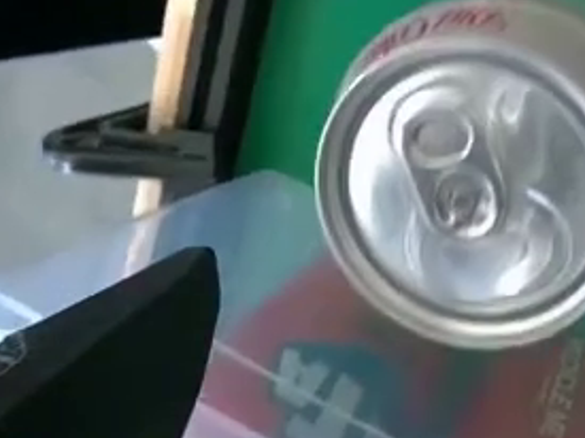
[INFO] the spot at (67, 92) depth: 146.6 cm.
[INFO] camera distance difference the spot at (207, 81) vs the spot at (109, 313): 17.5 cm.
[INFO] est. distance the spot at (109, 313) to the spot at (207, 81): 18.5 cm.
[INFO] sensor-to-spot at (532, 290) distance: 11.1 cm.
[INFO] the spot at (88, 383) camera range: 7.7 cm.
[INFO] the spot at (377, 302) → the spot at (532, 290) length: 2.9 cm.
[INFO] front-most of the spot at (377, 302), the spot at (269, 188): The spot at (377, 302).
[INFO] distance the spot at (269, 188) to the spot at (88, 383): 18.3 cm.
